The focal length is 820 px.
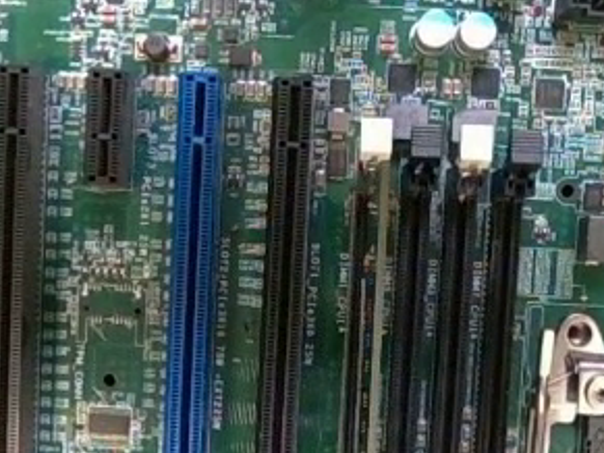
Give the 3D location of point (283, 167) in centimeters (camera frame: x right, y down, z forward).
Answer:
(-0.4, -1.3, 17.9)

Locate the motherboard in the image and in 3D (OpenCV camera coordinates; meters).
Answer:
(108, 354), at (-0.045, 0.030, 0.187)

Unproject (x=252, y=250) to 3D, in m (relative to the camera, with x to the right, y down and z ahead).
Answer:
(-0.011, 0.006, 0.187)

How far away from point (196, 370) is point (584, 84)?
0.108 metres

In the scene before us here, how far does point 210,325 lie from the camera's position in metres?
0.183

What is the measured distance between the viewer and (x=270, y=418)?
179 mm

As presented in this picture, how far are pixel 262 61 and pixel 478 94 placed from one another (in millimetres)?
49

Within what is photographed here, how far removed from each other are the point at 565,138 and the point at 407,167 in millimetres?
38

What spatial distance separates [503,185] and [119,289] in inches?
3.50

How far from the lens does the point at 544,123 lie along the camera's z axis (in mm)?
187

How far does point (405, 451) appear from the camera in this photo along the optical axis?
0.596ft

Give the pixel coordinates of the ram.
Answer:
(368, 397)

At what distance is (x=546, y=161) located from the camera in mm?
186

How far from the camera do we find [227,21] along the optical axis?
0.188m

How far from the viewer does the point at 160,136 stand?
18.8 cm

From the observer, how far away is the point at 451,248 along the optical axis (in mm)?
182
